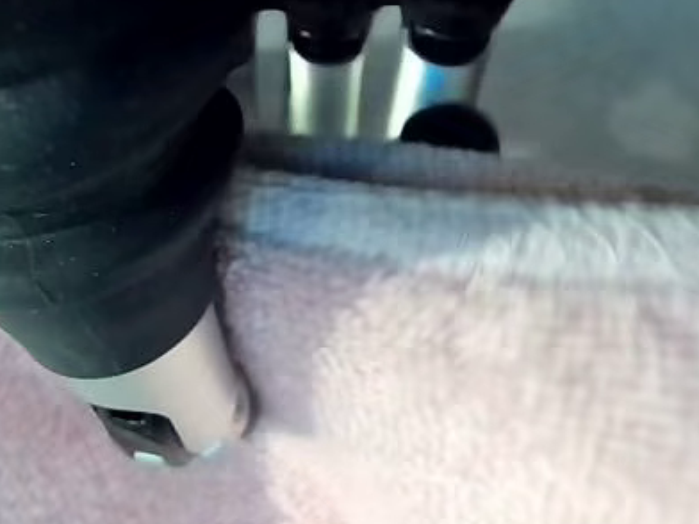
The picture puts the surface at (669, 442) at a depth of 10.2 cm.
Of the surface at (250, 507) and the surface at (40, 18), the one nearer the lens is the surface at (40, 18).
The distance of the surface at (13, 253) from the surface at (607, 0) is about 16.4 cm.
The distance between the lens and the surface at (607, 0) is 15.6 cm.
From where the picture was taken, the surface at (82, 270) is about 6.3 cm away.
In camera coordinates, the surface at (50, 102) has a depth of 5.5 cm.
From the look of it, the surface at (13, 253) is 6.2 cm from the camera.
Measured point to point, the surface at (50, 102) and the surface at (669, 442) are 11.0 cm apart.
